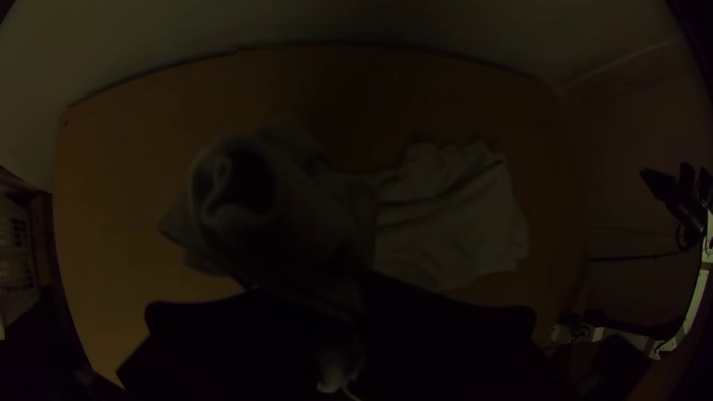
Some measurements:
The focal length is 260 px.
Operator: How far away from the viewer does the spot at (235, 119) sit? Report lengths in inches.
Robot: Approximately 11.5 inches.
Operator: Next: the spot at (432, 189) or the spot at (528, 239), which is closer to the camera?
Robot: The spot at (432, 189).
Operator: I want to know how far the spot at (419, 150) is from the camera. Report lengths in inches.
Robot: Approximately 13.9 inches.
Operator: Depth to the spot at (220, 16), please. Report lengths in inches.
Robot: Approximately 9.0 inches.
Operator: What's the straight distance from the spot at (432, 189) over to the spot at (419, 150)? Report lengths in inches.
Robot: Approximately 2.4 inches.
